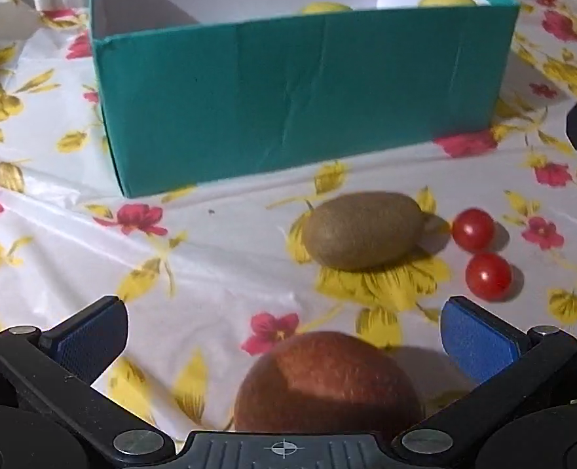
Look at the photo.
### Answer this for the image: the spot at x=101, y=44 closer to the camera than the spot at x=150, y=206?
yes

### Range to the spot at x=70, y=274?
25.4 cm

### how much farther is the spot at x=116, y=16 compared to the spot at x=367, y=64
11.5 cm

### Give the depth of the spot at x=352, y=82 relative to the camera.
28.6 cm

### For this image, determine the depth of the spot at x=160, y=352.
22.8 cm

### How far does the spot at x=160, y=352 sit from the spot at x=70, y=274?
7.3 cm

